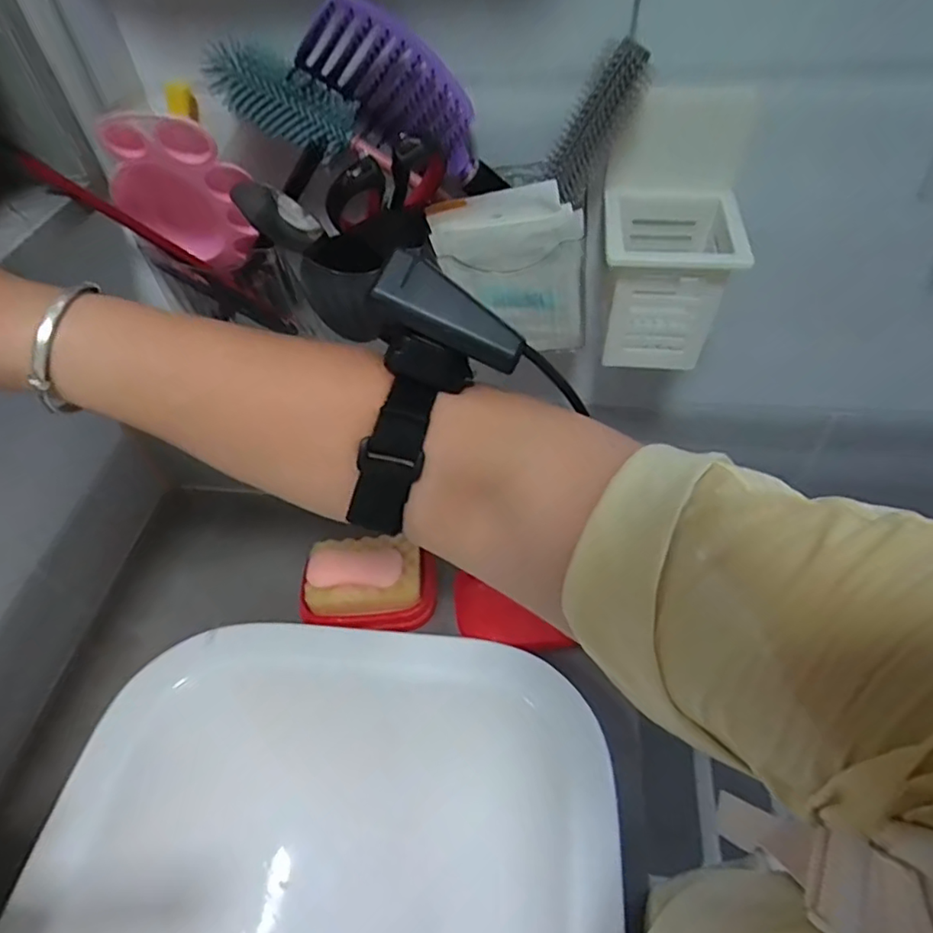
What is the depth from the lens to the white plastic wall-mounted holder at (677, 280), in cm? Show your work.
Edges: (678, 192), (677, 370)
True span parallel to the image plane ≈ 13.7 cm
Apparent span = √((678 - 677)² + (370 - 192)²) = 178 px
Focal length ≈ 600 px
Depth = focal length · true span / apparent span = 600 · 13.7 / 178 = 46.2 cm
